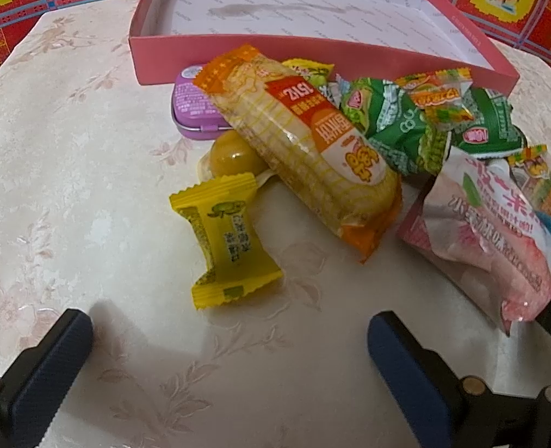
Between the empty pink box located at [155, 62] and the small yellow candy located at [229, 247], the more distant from the lens is the empty pink box.
The photo places point [85, 95] at a depth of 16.7 cm.
The estimated distance from the empty pink box located at [155, 62] to the purple tin located at [191, 103] is 4.5 cm.
distance from the pink pouch located at [482, 239] to the long yellow-orange cake pack located at [313, 152] is roughly 7.2 cm
The depth of the round table located at [52, 184] is 13.3 cm.
The camera sees point [403, 388] at a depth of 8.5 cm.
From the lens, the pink pouch located at [482, 239] is about 10.7 cm away.
The camera is separated from the purple tin located at [191, 103] by 14.6 cm.
